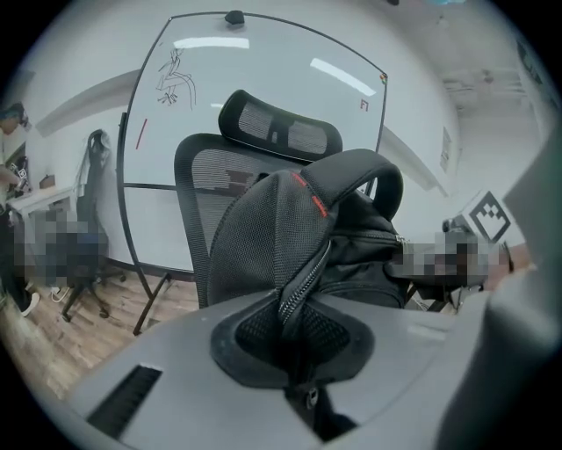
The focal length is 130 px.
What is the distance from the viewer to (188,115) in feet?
1.136

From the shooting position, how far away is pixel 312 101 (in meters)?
0.417

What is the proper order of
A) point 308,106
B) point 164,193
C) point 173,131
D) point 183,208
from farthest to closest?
point 164,193, point 308,106, point 173,131, point 183,208

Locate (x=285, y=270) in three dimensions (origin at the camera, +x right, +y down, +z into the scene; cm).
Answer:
(0.3, 3.5, 9.6)

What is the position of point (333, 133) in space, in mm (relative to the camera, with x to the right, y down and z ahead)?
(163, -288, 359)

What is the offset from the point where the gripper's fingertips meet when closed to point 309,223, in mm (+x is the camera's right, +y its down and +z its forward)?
(14, -53, -7)

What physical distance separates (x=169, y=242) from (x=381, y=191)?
107.8cm

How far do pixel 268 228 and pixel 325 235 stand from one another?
46 mm

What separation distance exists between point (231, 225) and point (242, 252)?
0.087ft

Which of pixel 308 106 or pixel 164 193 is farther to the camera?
pixel 164 193

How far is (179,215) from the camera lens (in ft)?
2.292

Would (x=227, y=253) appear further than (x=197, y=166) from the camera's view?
No

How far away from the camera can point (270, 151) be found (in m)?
0.333

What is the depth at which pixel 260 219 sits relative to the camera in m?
0.109

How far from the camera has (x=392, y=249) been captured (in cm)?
14.5

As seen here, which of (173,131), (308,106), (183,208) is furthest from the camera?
(308,106)

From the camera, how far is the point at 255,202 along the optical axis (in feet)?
0.368

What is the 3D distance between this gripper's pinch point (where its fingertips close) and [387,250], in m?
0.137

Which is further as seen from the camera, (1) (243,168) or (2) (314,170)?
(1) (243,168)

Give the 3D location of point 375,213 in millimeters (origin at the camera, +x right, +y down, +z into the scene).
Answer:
(124, -14, 155)

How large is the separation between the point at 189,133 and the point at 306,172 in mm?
531

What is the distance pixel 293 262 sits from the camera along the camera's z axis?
3.82 inches

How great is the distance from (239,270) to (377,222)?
0.565 ft

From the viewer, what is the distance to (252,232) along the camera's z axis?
10.8 cm

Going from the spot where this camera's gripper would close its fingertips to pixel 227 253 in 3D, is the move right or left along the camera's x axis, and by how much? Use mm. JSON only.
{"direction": "left", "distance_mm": 55}
